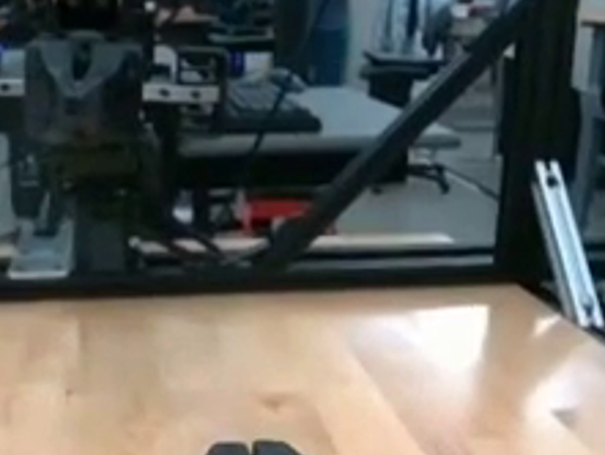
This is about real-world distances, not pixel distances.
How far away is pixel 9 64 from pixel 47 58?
0.073 meters

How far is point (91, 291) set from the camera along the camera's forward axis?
2.409 feet

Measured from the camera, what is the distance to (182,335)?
26.03 inches

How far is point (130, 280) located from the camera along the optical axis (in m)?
0.744

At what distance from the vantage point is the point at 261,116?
1.203m

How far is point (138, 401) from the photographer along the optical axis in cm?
55.0

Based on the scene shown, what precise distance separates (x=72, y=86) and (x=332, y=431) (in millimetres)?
255

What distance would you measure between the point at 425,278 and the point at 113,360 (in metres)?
0.311

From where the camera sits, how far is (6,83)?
581 millimetres

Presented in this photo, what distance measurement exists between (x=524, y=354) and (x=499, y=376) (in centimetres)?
4.9

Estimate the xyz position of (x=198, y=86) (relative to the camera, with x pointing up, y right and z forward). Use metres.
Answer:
(0.093, -0.072, 0.608)

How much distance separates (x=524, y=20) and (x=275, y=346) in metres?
0.335

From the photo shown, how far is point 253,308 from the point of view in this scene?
2.398ft

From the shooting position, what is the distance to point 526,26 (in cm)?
76.7

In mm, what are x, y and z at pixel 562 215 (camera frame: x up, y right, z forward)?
(7, 210, 776)

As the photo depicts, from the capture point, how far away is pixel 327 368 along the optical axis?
0.614 m

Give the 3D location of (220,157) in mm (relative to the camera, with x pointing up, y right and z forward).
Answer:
(84, -104, 1105)

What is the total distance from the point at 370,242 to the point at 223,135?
1.124 ft
